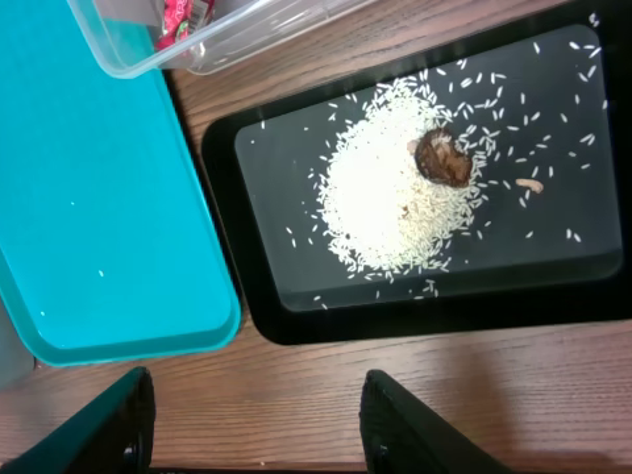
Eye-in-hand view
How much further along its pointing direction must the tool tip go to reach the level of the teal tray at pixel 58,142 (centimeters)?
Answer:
34.5 cm
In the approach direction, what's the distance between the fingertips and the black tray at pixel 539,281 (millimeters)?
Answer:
190 mm
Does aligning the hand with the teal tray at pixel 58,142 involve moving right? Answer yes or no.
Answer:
no
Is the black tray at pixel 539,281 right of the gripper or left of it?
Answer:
right
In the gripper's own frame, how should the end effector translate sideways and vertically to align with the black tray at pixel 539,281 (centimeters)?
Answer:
right: 20.0 cm, down: 8.3 cm
